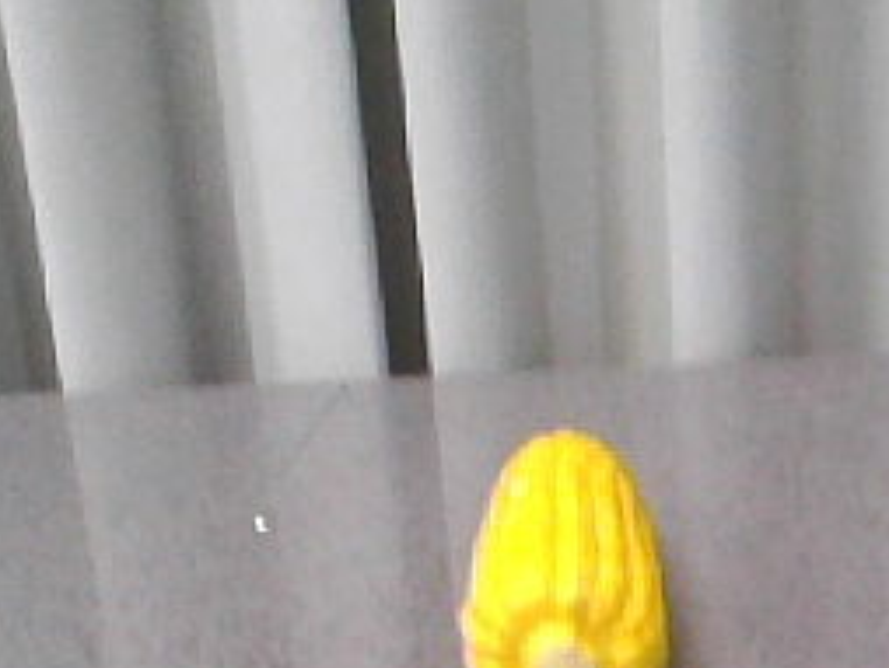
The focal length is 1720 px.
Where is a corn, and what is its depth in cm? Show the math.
Pixel: (568, 582)
Endpoints: (467, 591), (666, 591)
Apparent size = 666 - 467 = 199 px
Actual size ≈ 4.9 cm
Distance = focal length · actual size / apparent size = 1720 · 4.9 / 199 = 42.4 cm
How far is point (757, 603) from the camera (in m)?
0.503
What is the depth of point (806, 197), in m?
0.777
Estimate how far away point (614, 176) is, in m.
0.784
